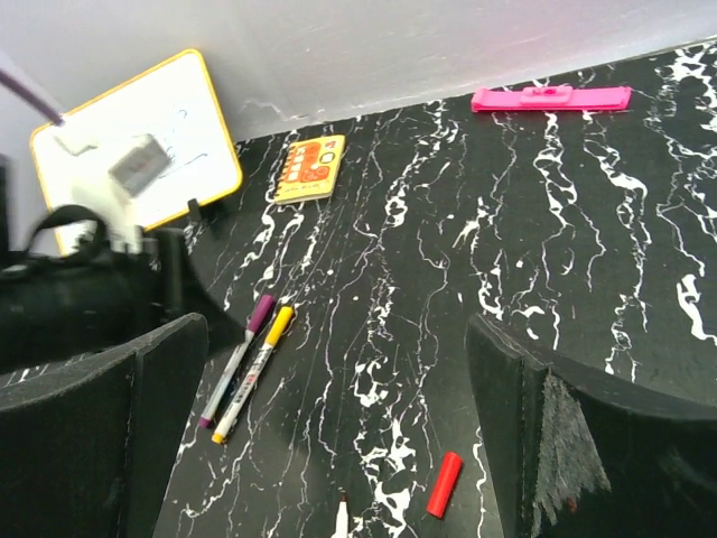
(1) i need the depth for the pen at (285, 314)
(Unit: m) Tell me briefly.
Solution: Relative to the camera, the pen at (285, 314) sits at a depth of 0.441 meters.
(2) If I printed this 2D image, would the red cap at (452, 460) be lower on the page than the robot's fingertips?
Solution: Yes.
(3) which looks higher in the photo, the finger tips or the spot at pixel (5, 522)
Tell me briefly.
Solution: In the photo, the finger tips appear higher than the spot at pixel (5, 522).
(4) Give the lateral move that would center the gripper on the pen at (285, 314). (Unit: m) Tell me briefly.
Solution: Laterally, the pen at (285, 314) lies away from the gripper tips by 0.063 meters left.
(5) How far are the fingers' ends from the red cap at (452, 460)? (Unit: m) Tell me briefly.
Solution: The Euclidean distance from the gripper fingertips to the red cap at (452, 460) is 0.207 meters.
